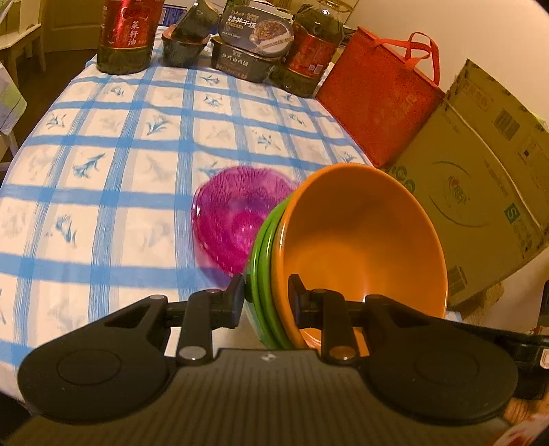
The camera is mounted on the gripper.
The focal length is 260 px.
Please give distance of the translucent magenta plastic bowl @ (237, 223) from the orange bowl @ (360, 240).
Answer: 8.2 in.
Range to the orange bowl @ (360, 240)?
Answer: 8.0 in.
What distance is there between the spot at pixel (159, 73) and the checked tabletop @ (120, 165)?
Answer: 13.3 in.
Is the translucent magenta plastic bowl @ (237, 223) nearer to the camera than the spot at pixel (435, 133), or the other way round?
Answer: The translucent magenta plastic bowl @ (237, 223).
Estimate depth: the checked tabletop @ (120, 165).
Answer: 13.7 in.
Kindly provide the distance between the spot at pixel (435, 133) and the spot at pixel (281, 299).
Answer: 23.0 in.
how much behind the spot at pixel (281, 299) is the spot at pixel (130, 178)
Answer: 9.2 in.
camera to the spot at pixel (249, 327) distance pls
Answer: 11.4 in.
